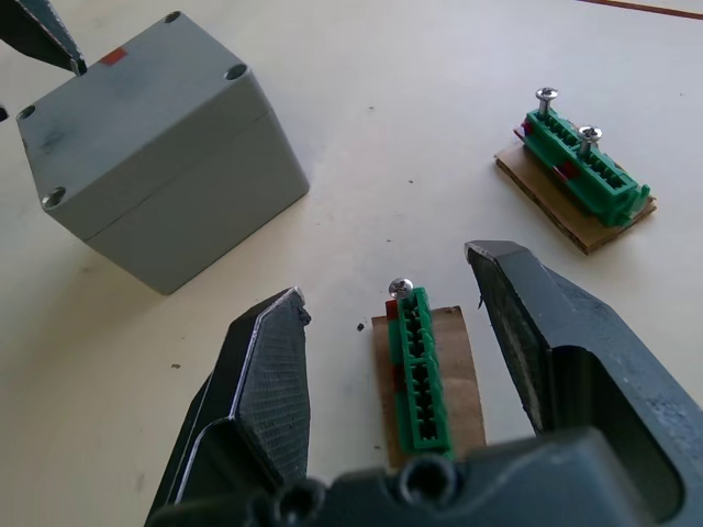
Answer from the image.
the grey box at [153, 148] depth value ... 13 cm
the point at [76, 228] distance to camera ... 14 cm
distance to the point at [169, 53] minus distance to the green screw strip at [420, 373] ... 4 cm
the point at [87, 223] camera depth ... 14 cm
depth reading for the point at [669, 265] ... 13 cm
